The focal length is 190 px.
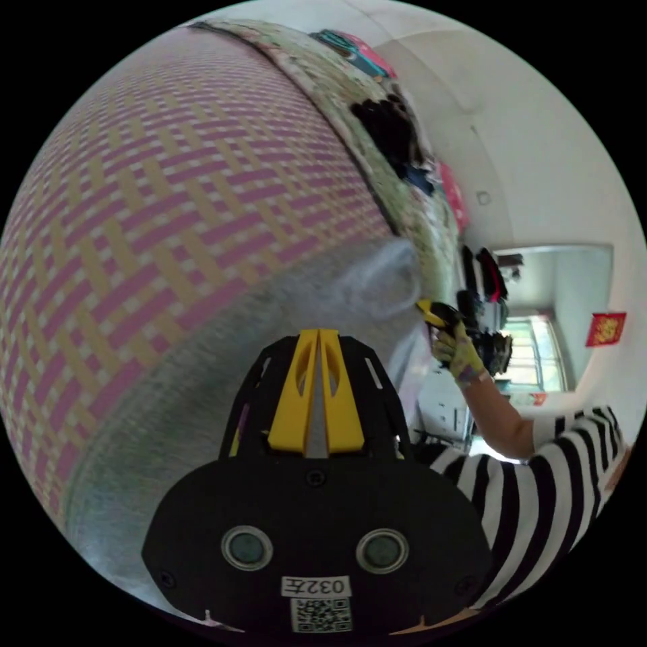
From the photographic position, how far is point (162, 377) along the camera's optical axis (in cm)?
11.8

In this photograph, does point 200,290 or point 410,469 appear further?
point 200,290

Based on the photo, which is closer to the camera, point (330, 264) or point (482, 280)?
point (330, 264)

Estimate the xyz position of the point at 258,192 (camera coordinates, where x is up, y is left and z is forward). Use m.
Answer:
(0.165, 0.080, 0.183)

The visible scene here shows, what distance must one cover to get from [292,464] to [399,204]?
0.531 m

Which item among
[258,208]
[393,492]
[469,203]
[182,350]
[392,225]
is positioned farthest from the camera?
[469,203]

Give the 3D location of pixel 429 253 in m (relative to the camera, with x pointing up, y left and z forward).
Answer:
(0.210, -0.286, 0.446)

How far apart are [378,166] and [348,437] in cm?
54.2

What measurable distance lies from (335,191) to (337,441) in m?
0.355

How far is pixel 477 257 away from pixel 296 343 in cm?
192.6

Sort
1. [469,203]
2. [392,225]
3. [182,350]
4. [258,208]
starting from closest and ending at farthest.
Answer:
[182,350], [258,208], [392,225], [469,203]

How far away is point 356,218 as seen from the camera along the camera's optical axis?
30.9 cm

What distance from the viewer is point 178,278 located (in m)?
0.132

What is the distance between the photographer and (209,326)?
150mm

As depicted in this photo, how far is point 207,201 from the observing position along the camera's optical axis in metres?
0.145

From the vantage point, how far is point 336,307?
25.3 cm

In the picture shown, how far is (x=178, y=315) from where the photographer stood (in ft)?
0.433

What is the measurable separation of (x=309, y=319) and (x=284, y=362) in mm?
132

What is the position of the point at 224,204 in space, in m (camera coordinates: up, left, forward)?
(0.132, 0.107, 0.157)

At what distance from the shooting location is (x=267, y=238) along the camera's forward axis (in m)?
0.192

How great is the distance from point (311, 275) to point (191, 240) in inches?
5.54

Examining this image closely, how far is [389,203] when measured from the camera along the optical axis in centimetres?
38.2
